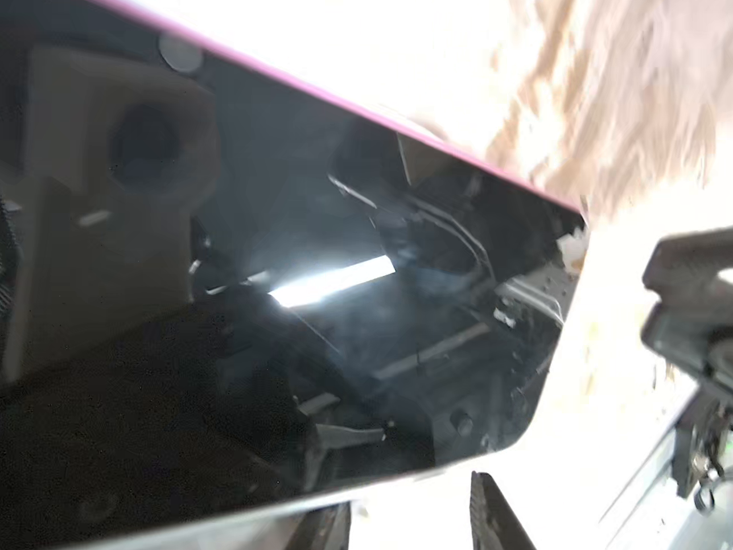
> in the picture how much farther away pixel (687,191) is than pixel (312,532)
roughly 103 mm
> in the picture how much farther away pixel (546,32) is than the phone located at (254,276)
roughly 38 mm
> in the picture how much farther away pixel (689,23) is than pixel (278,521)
roughly 59 mm
